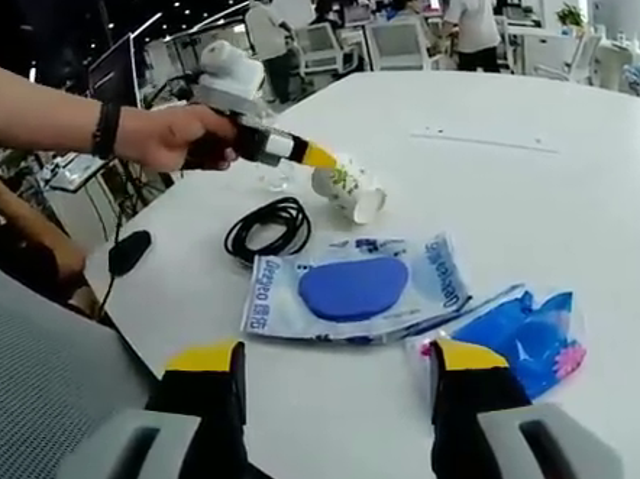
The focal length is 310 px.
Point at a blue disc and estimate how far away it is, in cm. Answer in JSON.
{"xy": [346, 291], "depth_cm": 28.7}
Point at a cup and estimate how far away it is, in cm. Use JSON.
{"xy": [346, 184], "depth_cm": 36.1}
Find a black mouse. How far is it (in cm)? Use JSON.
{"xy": [133, 245], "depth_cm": 43.7}
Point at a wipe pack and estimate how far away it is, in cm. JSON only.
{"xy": [433, 293], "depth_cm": 26.3}
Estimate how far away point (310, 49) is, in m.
2.79
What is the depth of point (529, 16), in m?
3.53
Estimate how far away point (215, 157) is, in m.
0.32
